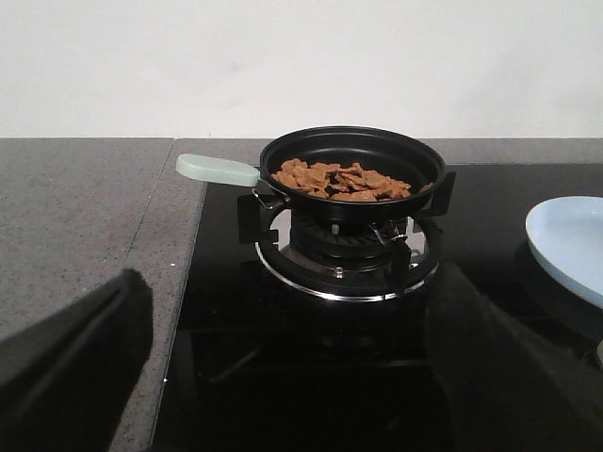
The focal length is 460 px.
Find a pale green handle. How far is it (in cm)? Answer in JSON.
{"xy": [203, 169], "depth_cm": 32.8}
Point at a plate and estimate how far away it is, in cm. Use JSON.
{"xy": [563, 226], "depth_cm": 47.5}
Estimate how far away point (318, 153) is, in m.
0.48
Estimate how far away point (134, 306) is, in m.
0.09
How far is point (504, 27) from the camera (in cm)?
62.7
